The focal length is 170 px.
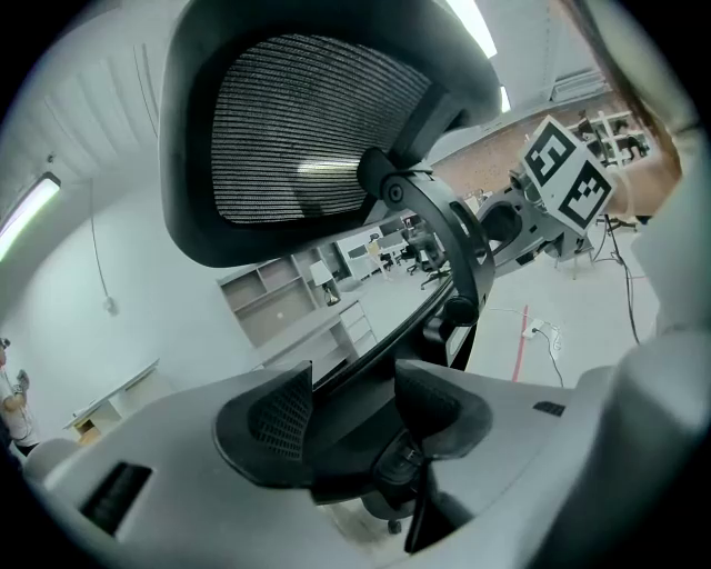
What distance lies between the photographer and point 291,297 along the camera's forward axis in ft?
4.596

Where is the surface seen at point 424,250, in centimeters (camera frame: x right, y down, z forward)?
(97.0, -45.0, 221.9)

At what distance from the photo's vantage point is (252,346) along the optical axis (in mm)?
1150

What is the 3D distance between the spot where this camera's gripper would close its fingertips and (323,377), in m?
1.430

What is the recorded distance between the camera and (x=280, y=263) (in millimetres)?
1337

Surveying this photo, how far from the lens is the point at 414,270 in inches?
143.72

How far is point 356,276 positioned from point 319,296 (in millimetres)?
3499

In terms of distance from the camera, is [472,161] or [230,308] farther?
[472,161]

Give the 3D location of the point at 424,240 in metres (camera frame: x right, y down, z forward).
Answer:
(0.956, -0.581, 2.172)

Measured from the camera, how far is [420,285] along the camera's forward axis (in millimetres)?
2799

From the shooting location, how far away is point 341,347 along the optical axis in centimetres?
148.6

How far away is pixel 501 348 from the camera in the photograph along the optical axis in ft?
3.408

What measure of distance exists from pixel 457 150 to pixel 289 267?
17.939 ft

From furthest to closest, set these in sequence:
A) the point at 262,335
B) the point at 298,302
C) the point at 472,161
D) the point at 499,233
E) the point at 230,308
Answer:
the point at 472,161 → the point at 298,302 → the point at 262,335 → the point at 230,308 → the point at 499,233

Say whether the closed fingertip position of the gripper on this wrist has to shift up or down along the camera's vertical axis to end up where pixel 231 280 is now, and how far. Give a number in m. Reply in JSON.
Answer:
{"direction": "up", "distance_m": 0.069}

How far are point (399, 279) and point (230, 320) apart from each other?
3.147 meters

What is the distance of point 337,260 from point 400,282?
88.00 inches

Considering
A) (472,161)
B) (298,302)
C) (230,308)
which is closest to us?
(230,308)

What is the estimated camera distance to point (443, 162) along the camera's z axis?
4.056 metres

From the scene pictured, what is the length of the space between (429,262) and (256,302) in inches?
84.93

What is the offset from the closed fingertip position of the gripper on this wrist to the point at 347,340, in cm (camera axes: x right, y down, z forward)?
(-7.7, 43.2, 124.7)

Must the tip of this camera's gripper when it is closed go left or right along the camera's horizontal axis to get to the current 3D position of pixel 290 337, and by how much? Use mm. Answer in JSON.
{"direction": "left", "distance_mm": 469}

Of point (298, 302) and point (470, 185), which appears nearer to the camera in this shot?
point (298, 302)

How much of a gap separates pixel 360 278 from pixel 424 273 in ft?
7.344

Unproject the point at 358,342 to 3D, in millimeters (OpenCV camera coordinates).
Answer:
(23, 494, 1327)

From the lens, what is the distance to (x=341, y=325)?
1.262 m

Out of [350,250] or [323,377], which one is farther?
[350,250]
